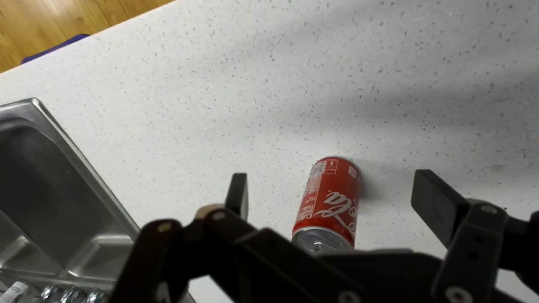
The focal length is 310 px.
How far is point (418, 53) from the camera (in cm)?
25.6
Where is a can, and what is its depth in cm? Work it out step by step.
Location: (326, 219)
Endpoints: (301, 201), (357, 208)
Size in pixels = √((357 − 301)² + (208 − 201)²) = 56 px
Actual size ≈ 5.3 cm
Distance from the camera = focal length × actual size / size in pixels = 310 × 5.3 / 56 = 29.3 cm
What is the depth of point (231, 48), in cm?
30.4
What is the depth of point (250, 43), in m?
0.29
